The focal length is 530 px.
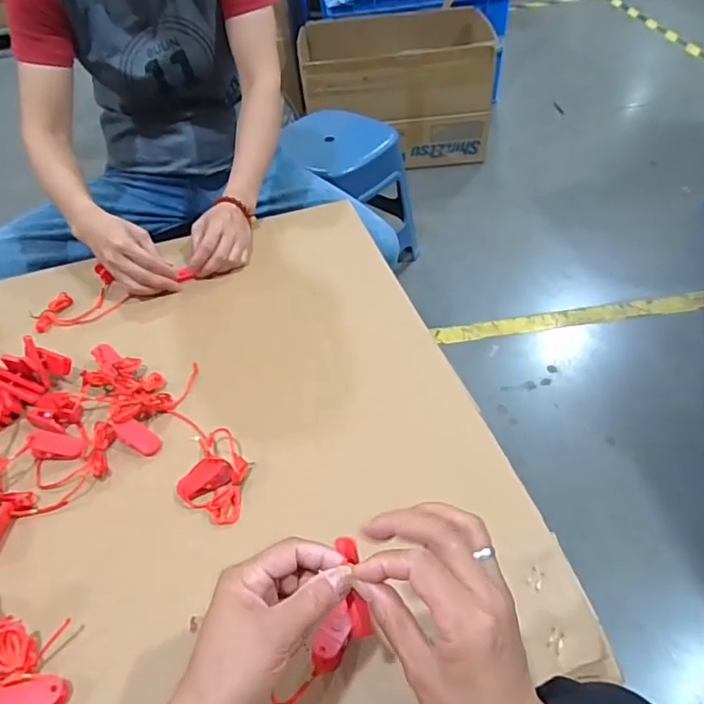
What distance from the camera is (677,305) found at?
116.3 cm

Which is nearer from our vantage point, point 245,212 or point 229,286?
point 229,286

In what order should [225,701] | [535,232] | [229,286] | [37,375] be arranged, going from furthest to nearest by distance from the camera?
[535,232] → [229,286] → [37,375] → [225,701]

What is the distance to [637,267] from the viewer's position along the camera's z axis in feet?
4.358

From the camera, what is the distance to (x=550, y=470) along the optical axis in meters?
0.969

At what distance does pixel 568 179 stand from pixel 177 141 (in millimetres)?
1180

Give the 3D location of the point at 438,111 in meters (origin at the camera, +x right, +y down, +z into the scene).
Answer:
(0.247, -0.690, 1.535)

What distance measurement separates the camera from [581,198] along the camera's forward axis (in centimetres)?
153.5

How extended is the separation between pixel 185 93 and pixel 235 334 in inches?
18.23

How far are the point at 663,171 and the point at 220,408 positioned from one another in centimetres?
153.8

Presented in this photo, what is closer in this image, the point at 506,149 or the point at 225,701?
the point at 225,701

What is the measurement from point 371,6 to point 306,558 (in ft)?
5.951

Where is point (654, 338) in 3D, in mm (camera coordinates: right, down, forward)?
(624, -27, 1120)

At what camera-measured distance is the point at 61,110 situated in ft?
2.506

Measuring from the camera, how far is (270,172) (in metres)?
0.955

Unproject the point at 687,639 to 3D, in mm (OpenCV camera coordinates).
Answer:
(464, 397, 758)

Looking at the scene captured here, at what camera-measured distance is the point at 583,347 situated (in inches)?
44.11

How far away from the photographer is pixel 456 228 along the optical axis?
60.15 inches

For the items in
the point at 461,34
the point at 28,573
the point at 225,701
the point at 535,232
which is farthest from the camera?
the point at 461,34

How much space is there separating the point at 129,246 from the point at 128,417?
0.226 m

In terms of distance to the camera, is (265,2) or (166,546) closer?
(166,546)

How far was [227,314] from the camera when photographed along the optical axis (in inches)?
25.00

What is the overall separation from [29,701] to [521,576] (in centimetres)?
37.1
